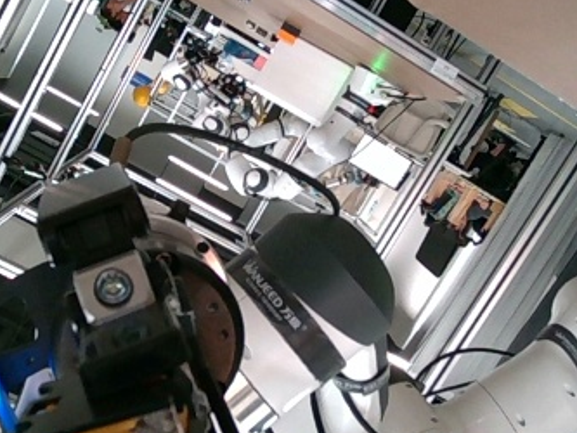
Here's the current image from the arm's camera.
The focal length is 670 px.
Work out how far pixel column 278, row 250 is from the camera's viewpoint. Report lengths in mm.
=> 423 mm
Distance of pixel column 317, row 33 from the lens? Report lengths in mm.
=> 2563 mm
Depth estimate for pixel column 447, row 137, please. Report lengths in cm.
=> 220.1 cm
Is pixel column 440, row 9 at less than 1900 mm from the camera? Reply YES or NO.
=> YES
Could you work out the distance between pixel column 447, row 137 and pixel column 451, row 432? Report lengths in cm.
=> 156.6 cm
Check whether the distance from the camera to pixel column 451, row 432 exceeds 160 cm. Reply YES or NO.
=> NO
